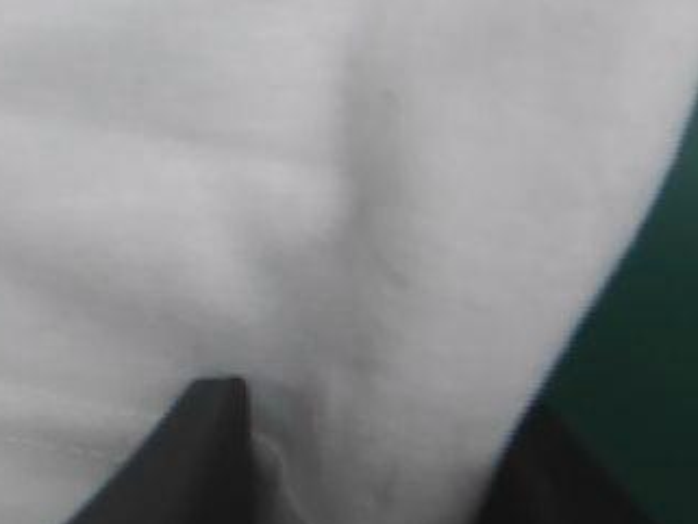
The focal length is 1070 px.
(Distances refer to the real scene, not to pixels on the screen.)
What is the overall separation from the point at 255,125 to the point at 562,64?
3.2cm

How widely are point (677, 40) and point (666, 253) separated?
2.3 centimetres

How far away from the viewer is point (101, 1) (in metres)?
0.106

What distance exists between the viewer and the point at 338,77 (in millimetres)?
107

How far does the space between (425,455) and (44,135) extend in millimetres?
51

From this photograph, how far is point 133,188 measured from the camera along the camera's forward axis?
0.369ft

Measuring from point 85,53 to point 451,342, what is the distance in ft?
0.154

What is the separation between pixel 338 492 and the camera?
0.381ft

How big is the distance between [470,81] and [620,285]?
28 millimetres

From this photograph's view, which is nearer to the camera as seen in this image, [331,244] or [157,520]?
[157,520]

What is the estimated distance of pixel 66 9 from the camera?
10.6 centimetres

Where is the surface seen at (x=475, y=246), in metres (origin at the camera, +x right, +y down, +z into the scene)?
(0.012, -0.002, 0.105)

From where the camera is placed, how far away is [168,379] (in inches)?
4.74

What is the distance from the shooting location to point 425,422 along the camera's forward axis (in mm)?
111

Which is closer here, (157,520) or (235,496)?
(157,520)

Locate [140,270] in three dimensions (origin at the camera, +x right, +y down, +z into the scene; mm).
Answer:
(-22, 1, 114)

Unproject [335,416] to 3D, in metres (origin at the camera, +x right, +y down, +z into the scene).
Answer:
(-0.001, 0.016, 0.114)

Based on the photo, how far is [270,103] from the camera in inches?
4.30

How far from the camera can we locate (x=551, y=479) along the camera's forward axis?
9.7 cm

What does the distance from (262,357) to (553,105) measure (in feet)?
0.137
